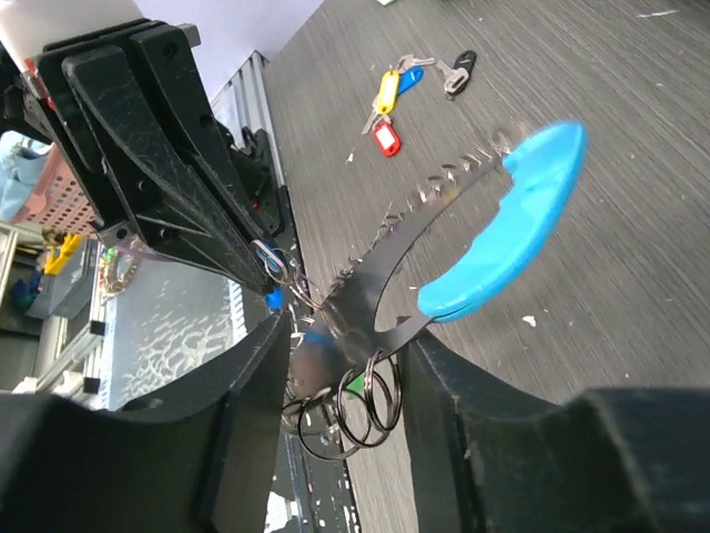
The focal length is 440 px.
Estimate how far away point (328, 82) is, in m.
0.575
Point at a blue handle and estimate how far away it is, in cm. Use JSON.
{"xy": [439, 300], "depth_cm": 12.5}
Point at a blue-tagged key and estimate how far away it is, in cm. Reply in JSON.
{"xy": [411, 78], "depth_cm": 46.6}
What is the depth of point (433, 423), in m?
0.090
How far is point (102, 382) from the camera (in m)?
0.751
